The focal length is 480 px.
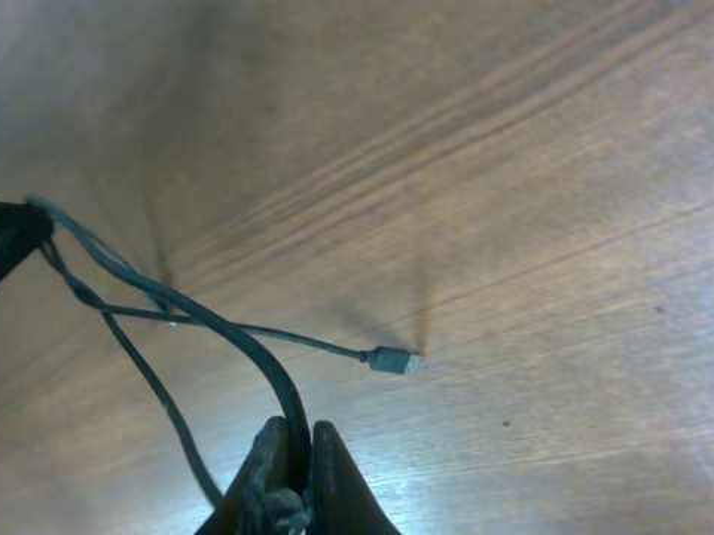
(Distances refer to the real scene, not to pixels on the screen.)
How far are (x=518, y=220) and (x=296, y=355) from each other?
17.0cm

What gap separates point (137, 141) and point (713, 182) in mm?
348

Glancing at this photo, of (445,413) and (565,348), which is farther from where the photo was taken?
(445,413)

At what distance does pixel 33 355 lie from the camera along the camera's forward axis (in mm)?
475

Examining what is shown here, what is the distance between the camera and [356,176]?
0.288 m

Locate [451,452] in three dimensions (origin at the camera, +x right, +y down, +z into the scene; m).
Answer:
(0.057, 0.115, 0.306)

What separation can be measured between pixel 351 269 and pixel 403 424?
10.5cm

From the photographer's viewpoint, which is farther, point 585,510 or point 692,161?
point 585,510

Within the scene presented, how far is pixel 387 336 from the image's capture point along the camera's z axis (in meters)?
0.304

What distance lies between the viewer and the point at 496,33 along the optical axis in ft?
0.794

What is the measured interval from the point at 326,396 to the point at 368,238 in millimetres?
117

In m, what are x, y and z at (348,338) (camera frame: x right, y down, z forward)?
(-0.006, 0.046, 0.316)

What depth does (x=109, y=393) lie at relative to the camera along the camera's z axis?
1.426ft

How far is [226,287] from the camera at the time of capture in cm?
34.8

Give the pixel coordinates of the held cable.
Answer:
(278, 385)

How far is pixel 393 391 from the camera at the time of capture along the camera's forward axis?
1.023 ft

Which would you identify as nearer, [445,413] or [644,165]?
[644,165]

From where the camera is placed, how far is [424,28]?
0.254 metres
